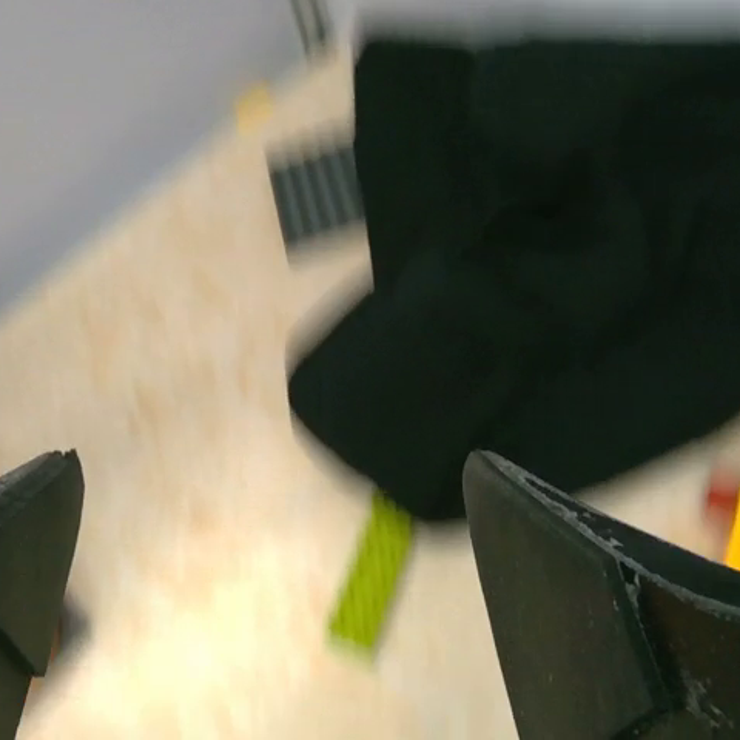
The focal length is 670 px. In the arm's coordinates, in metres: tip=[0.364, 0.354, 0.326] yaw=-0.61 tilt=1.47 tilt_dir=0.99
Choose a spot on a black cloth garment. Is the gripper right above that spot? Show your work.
Black cloth garment: at (628, 255)
Going straight down, the gripper lands at: (415, 689)
Error right in the picture ≈ 0.179 m
Error up in the picture ≈ 0.255 m
Picture right, in the arm's axes = (cos(yaw), sin(yaw)) = (cos(-0.61), sin(-0.61)) = (0.820, -0.573)
Picture up, in the arm's axes = (-sin(yaw), cos(yaw)) = (0.573, 0.820)
Move = error right × picture right + error up × picture up = 0.179 × (0.820, -0.573) + 0.255 × (0.573, 0.820) = (0.293, 0.107) m
New position = tip + move = (0.364, 0.354) + (0.293, 0.107) = (0.657, 0.461) m
Length of the move = √(0.293² + 0.107²) = 0.312 m
Lined up (within 0.02 m)? 0.312 ≥ 0.02, so no
